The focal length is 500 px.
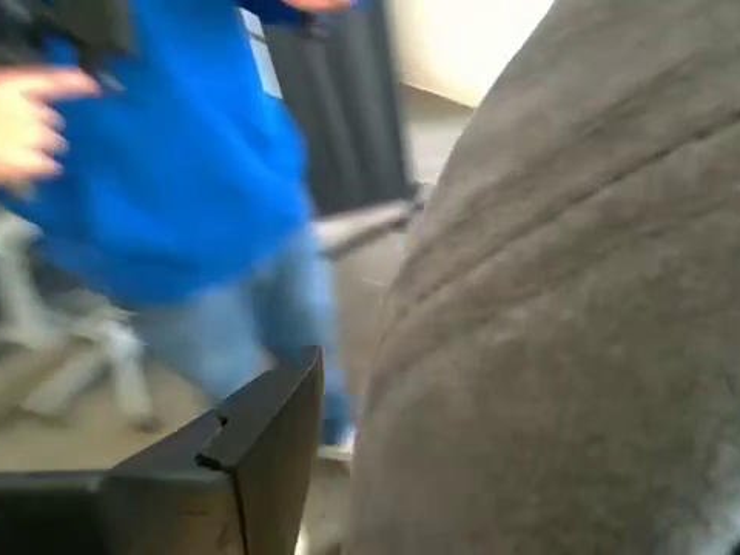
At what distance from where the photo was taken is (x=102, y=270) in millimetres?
709

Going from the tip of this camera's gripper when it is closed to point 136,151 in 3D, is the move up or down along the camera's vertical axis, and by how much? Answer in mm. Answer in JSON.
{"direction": "up", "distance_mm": 178}

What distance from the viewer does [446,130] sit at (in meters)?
3.28

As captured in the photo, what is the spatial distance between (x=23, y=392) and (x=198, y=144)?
175.8 centimetres

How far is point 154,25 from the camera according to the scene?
0.57 metres

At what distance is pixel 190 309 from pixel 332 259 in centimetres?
153.9

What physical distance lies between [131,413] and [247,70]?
4.605 ft

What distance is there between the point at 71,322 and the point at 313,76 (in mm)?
1282

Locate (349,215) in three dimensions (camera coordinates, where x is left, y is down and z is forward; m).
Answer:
(0.103, -0.318, 2.547)

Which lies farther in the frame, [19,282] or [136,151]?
[19,282]

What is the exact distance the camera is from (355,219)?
2.55 m

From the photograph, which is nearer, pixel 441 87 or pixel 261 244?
pixel 261 244

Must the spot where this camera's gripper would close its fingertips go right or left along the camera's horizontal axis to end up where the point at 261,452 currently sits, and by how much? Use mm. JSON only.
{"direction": "left", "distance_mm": 27}

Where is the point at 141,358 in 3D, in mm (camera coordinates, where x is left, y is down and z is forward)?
(879, 311, 1931)

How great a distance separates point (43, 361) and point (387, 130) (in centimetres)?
174.1

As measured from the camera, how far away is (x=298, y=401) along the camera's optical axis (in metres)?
0.08

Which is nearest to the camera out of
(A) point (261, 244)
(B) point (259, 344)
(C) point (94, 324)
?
(A) point (261, 244)

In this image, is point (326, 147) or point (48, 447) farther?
point (326, 147)

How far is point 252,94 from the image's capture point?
666 mm

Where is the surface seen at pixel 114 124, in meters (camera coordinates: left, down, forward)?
(0.310, -0.187, 0.611)

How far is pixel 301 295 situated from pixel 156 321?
25.8cm

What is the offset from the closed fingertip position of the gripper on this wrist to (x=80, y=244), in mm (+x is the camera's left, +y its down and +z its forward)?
(401, -64, 565)

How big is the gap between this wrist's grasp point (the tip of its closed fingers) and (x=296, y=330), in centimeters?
89.8

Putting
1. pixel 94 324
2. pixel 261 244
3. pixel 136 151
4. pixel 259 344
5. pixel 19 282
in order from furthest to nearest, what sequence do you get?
pixel 94 324 → pixel 19 282 → pixel 259 344 → pixel 261 244 → pixel 136 151

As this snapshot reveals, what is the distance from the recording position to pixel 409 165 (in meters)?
2.46

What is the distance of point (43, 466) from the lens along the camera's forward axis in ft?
5.37

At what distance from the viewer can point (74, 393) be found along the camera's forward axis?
187.3 cm
